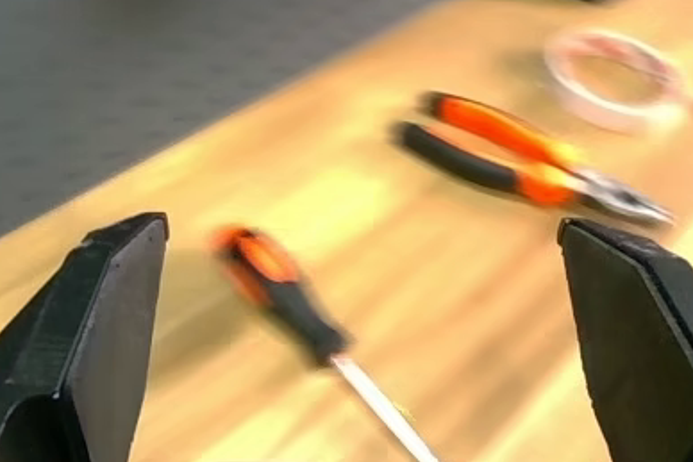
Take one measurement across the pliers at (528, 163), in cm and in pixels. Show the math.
Actual span ≈ 14.3 cm
Opposite edges: (436, 125), (668, 222)
Span in the image = √((668 - 436)² + (222 - 125)²) = 251 px
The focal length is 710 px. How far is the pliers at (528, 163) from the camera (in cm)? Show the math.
Distance from the camera = focal length · actual span / span in the image = 710 · 14.3 / 251 = 40.5 cm
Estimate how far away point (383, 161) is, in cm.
41.9
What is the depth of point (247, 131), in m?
0.429
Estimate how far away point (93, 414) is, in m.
0.090
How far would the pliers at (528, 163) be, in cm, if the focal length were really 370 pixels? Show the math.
Distance from the camera = focal length · actual span / span in the image = 370 · 14.3 / 251 = 21.1 cm
